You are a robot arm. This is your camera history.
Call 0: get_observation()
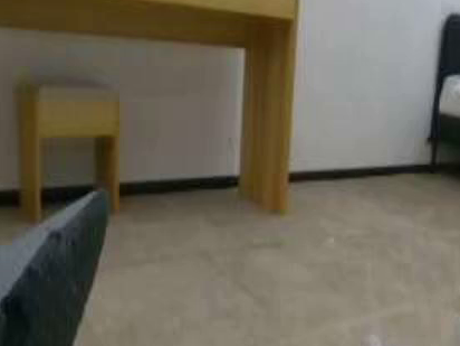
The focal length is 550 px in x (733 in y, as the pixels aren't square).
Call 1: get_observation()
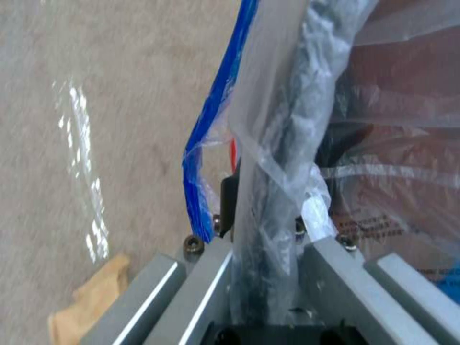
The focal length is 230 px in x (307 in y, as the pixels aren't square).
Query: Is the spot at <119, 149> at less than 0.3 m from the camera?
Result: no
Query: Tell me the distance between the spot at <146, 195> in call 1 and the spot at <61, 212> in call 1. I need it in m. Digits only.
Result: 0.13
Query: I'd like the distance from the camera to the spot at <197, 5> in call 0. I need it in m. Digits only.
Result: 2.29
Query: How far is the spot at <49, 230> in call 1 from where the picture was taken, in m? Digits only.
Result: 0.38
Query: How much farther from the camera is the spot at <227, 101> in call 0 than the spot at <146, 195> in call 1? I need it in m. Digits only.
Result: 2.47
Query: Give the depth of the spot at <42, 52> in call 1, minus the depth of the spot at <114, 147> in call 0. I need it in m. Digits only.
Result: -2.01
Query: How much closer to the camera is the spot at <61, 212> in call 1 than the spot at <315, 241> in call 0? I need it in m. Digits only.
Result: 1.91
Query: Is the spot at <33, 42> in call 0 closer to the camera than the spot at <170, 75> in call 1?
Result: no
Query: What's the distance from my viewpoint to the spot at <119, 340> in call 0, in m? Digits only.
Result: 1.48
